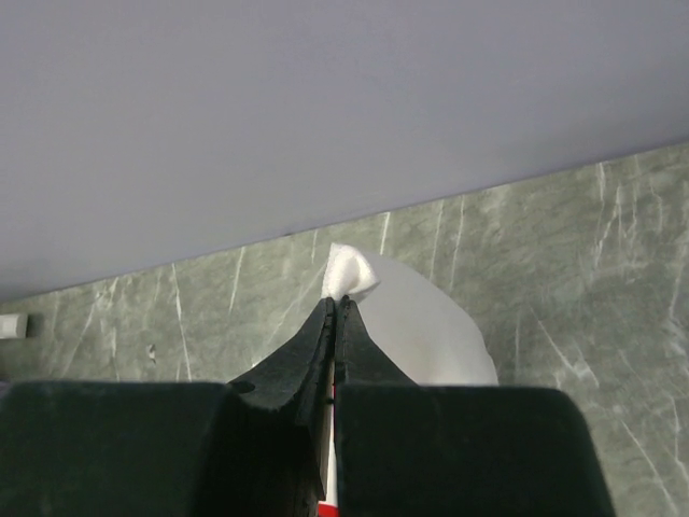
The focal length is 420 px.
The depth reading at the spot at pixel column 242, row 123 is 0.212 meters.
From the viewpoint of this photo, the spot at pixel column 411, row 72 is 0.186 meters away.
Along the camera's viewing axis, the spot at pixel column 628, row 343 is 0.278 meters out.
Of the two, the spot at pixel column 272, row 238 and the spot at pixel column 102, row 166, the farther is the spot at pixel column 272, row 238.
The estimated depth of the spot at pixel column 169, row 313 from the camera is 0.440 meters.
